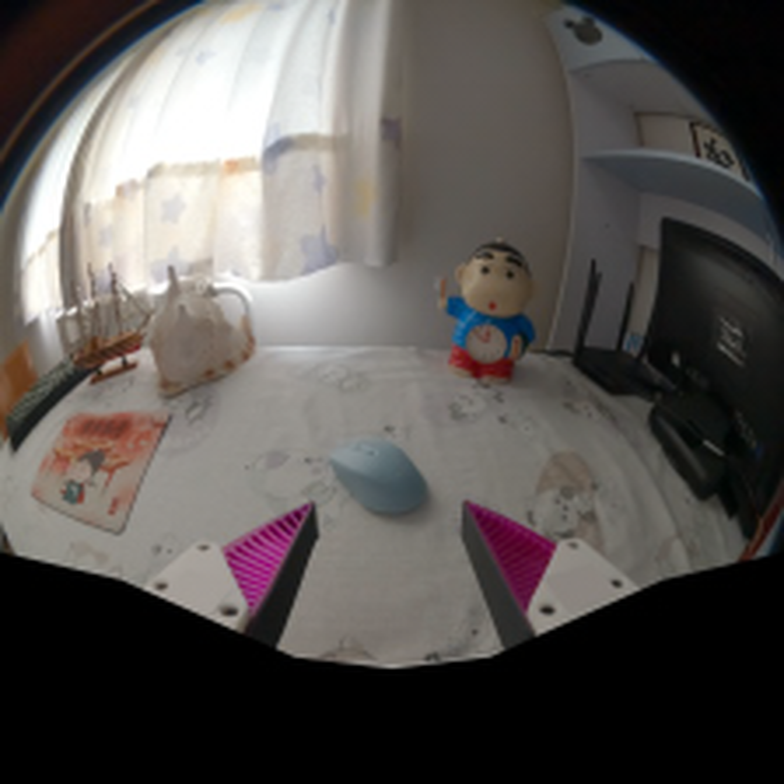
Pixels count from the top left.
Operator: Give me the width of the mouse, please.
Robot: Around 0.058 m across.
Operator: How far does the mouse lie from the point of view of this shot?
Robot: I'd estimate 0.266 m.
